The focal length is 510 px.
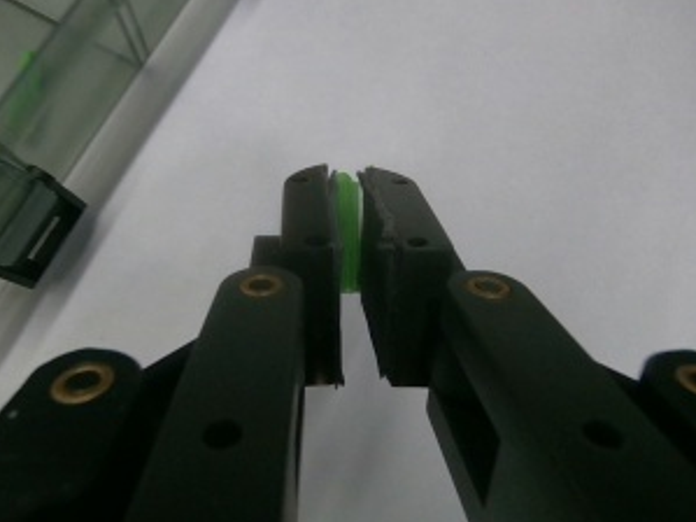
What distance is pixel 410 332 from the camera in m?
0.088

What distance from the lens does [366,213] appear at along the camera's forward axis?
0.328 ft

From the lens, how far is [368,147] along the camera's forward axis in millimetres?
155

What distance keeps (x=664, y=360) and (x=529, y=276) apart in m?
0.086

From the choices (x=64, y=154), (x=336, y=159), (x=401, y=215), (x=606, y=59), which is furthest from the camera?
(x=606, y=59)

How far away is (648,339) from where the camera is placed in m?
0.155

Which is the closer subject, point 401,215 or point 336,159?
point 401,215

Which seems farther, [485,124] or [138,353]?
[485,124]

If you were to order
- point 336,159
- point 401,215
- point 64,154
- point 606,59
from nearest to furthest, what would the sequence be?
point 401,215 → point 64,154 → point 336,159 → point 606,59

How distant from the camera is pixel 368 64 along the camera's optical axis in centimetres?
16.1

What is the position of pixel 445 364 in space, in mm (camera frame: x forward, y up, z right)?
(86, -17, 16)

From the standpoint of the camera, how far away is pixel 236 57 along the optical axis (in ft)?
0.508

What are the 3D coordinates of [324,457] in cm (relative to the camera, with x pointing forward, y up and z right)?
(13.4, -5.2, -0.6)

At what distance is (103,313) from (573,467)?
0.121 metres

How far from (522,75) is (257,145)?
0.296ft

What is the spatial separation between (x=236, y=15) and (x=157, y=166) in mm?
56

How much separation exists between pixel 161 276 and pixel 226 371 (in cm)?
8.5

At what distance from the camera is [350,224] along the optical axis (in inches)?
4.00

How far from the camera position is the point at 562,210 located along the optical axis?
0.160m

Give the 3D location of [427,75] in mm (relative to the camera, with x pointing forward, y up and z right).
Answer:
(163, 59, 25)

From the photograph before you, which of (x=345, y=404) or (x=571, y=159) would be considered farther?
(x=571, y=159)

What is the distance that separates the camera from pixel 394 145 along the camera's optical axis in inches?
6.15
